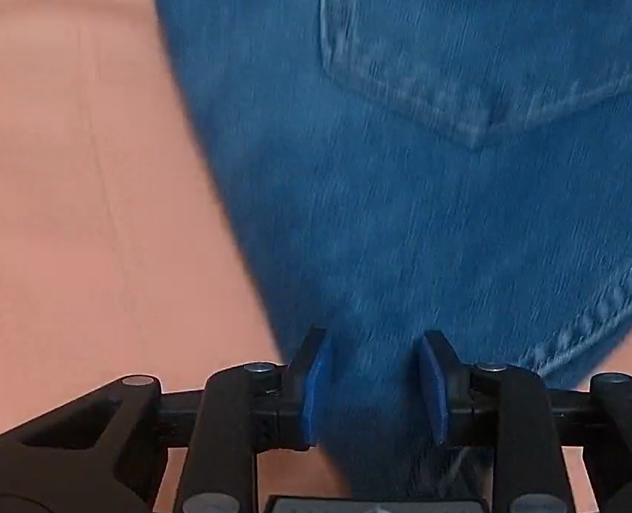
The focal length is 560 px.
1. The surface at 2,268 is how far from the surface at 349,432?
About 154 millimetres
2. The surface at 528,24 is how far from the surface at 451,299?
About 121 millimetres
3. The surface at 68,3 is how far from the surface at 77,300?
About 193 millimetres
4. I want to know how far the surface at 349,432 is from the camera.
About 139 millimetres
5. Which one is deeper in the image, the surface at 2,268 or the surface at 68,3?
The surface at 68,3
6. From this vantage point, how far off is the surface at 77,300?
About 191 millimetres
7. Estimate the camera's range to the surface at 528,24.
About 193 millimetres
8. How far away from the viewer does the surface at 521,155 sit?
About 162 millimetres
